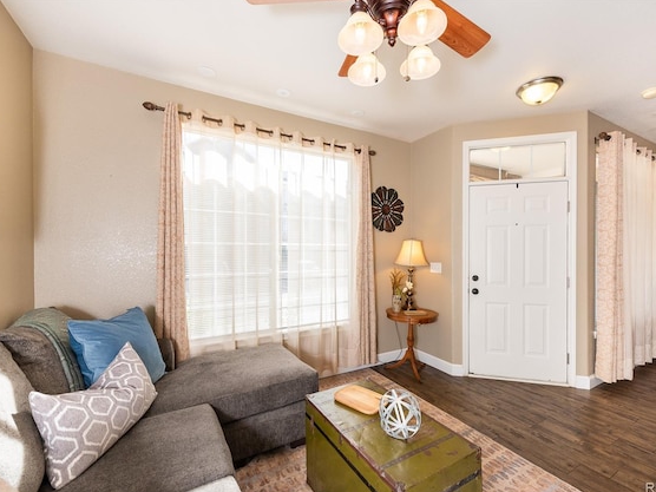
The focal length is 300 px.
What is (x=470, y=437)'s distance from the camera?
2.10 m

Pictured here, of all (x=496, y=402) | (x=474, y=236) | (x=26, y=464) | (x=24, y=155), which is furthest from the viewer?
(x=474, y=236)

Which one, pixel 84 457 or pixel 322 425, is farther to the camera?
pixel 322 425

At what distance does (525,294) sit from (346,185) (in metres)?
2.13

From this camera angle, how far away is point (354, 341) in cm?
319

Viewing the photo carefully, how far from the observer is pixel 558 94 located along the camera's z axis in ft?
8.17

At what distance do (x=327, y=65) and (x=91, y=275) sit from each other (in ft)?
7.47

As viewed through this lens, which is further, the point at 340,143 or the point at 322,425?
the point at 340,143

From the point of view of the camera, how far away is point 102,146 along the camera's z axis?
2.31 meters

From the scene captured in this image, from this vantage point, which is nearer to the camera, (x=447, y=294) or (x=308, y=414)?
(x=308, y=414)

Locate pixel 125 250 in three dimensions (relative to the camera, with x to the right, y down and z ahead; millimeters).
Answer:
(-1506, 36, 2365)

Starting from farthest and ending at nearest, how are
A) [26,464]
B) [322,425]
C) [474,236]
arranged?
[474,236] > [322,425] > [26,464]

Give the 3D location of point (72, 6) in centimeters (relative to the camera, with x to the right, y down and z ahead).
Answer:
(-141, -133, 177)

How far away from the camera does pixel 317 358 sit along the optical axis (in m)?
3.04

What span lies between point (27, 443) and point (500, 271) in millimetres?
3430

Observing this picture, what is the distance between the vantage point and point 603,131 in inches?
113

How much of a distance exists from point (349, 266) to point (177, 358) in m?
1.73

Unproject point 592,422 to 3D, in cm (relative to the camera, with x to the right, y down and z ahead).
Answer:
(202, 135, 219)

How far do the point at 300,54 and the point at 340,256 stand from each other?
1.81 m

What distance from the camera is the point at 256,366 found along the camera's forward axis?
2163mm

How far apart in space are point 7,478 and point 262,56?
7.92 ft

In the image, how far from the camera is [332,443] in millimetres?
1439

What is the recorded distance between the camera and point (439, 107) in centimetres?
280
